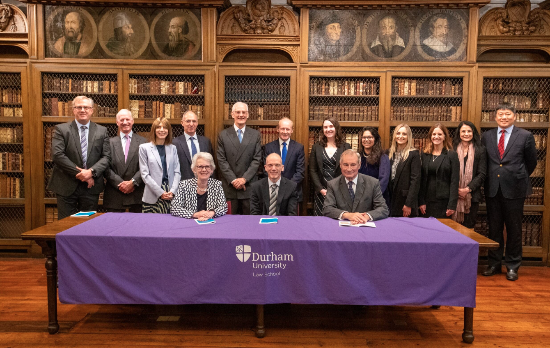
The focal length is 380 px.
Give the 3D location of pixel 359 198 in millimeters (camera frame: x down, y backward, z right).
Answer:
(213, -3258, 730)

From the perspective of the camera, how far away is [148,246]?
8.63ft

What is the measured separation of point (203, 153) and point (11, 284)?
2.60m

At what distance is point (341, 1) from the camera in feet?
15.8

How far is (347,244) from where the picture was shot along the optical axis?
2580mm

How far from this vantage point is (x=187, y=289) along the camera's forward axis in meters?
2.67

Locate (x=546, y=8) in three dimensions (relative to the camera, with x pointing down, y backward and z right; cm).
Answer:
(-223, -508, 367)

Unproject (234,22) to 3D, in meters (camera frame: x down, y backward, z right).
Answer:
(-2.00, -4.98, -0.53)

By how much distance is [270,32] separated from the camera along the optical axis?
501 centimetres

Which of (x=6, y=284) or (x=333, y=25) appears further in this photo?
(x=333, y=25)

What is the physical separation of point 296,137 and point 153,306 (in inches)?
108

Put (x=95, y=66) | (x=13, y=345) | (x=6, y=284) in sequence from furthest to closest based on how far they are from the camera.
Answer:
(x=95, y=66)
(x=6, y=284)
(x=13, y=345)

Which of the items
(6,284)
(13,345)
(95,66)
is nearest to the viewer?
(13,345)

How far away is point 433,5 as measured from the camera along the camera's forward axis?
4793 millimetres

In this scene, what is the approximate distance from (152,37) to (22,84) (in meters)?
1.79

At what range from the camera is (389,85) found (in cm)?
493

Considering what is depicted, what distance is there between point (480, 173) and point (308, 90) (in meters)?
2.31

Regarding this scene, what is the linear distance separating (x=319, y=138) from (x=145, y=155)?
7.42 ft

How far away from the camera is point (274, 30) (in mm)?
5004

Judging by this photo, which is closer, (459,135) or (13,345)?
(13,345)

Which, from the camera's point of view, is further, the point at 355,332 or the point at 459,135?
the point at 459,135

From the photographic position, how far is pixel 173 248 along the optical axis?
2629mm

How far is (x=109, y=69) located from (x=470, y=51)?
4693mm
